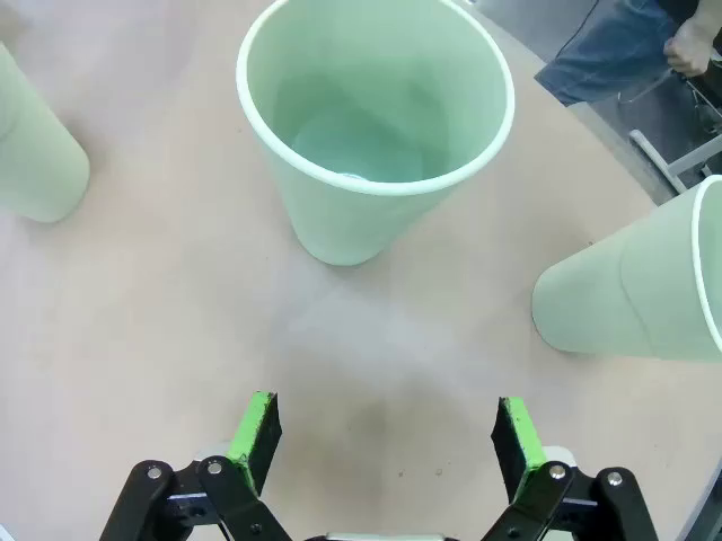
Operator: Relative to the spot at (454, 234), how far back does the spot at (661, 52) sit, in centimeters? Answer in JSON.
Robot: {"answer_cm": 37.2}
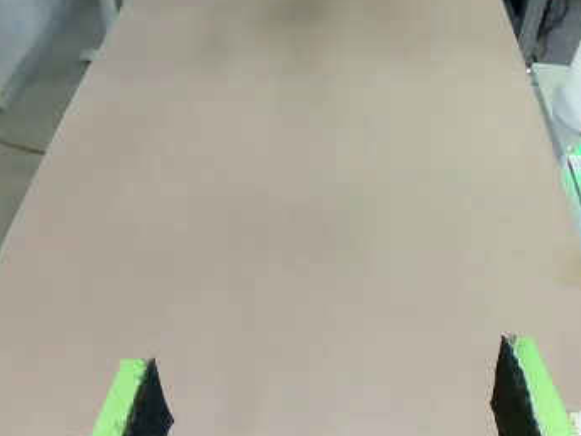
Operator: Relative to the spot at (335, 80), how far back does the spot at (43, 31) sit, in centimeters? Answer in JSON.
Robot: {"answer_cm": 174.7}
